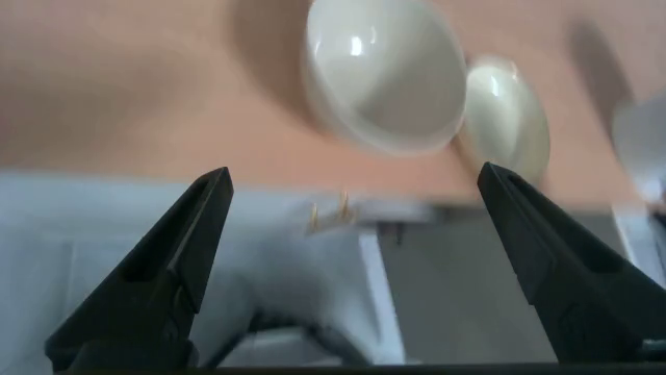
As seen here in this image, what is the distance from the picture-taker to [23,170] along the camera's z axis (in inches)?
7.56

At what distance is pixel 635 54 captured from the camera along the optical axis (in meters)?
0.62

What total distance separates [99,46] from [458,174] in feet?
1.03

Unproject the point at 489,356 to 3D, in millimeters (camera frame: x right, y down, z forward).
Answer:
(328, 338, 695)

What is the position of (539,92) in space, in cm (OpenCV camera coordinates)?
(28.2, -13.7, 45.2)

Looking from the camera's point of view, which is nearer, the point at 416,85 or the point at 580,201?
the point at 416,85

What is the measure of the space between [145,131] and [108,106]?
26 millimetres

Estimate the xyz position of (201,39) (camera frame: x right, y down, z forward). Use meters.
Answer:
(-0.099, -0.118, 0.258)

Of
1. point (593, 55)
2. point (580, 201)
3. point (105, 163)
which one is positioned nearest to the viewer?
point (105, 163)

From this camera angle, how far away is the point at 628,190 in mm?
492

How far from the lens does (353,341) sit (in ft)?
3.57

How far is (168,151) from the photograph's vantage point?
22.7cm

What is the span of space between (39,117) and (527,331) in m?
0.73

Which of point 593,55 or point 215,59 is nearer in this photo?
point 215,59

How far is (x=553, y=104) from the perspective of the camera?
1.503 ft

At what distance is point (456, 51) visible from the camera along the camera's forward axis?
26.2 centimetres

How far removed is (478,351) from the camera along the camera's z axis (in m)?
0.72

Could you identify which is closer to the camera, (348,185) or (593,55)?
(348,185)

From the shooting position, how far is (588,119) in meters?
0.49

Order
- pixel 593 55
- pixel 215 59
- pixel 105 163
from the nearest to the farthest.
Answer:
pixel 105 163 → pixel 215 59 → pixel 593 55

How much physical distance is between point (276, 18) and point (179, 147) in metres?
0.15

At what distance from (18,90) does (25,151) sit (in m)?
0.04

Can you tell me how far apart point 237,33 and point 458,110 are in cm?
18.4
